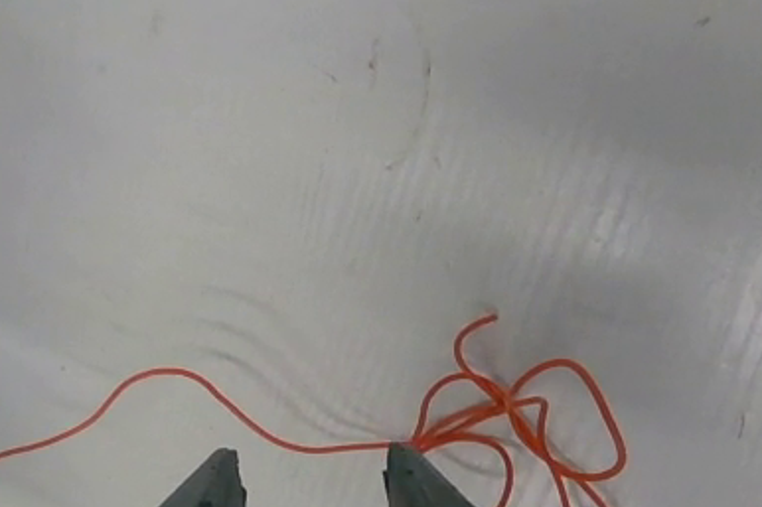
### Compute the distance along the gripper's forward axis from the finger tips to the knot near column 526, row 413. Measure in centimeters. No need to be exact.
About 5 centimeters

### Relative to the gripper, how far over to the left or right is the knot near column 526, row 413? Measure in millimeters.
61 millimeters right

